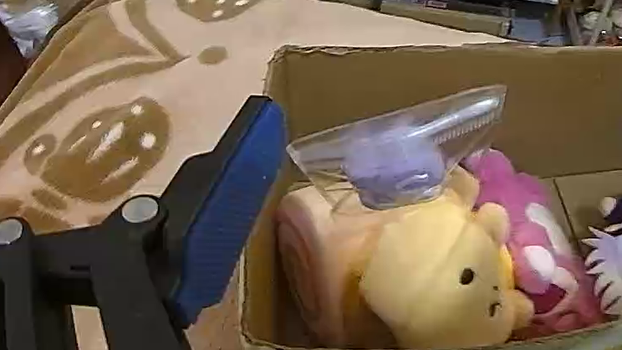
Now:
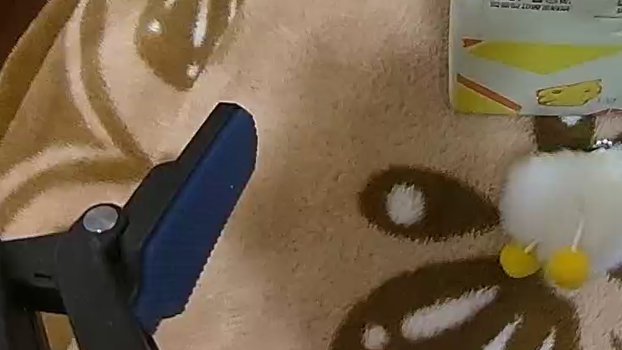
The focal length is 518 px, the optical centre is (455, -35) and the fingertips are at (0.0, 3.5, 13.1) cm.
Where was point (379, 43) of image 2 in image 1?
[208, 336]
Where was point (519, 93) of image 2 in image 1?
out of view
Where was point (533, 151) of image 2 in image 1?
out of view
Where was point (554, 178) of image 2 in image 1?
out of view
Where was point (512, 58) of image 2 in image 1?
out of view
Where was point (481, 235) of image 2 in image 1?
out of view
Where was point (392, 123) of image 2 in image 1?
out of view
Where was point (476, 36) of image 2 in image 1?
out of view
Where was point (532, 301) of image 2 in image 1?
out of view
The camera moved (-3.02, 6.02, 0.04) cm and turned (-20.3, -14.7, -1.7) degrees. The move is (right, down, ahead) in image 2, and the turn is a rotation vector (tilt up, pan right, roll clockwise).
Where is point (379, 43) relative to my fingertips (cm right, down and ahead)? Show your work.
In image 1: (208, 336)
Lens distortion: too large to triangulate
Depth ≈ 25.8 cm
Right of the camera = (x − centre x) × depth / focal length = (379 − 455) × 25.8 / 518 = -3.8 cm
Down from the camera = (y − centre y) × depth / focal length = (43 − (-35)) × 25.8 / 518 = 3.9 cm
From the fingertips = (right, down, depth) − fingertips = (-3.8, 3.9, 25.8) − (0.0, 3.5, 13.1) = (-3.8, 0.4, 12.7) cm
If I closed now, would that point be between the fingertips? no
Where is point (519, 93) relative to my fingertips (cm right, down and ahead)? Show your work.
In image 1: out of view, so can't triangulate
Depth ≈ 21.1 cm
Right of the camera ≈ 2.7 cm
Down from the camera ≈ 5.4 cm
From the fingertips = (right, down, depth) − fingertips = (2.7, 5.4, 21.1) − (0.0, 3.5, 13.1) = (2.7, 1.9, 8.0) cm
If I closed now, would that point be between the fingertips? no
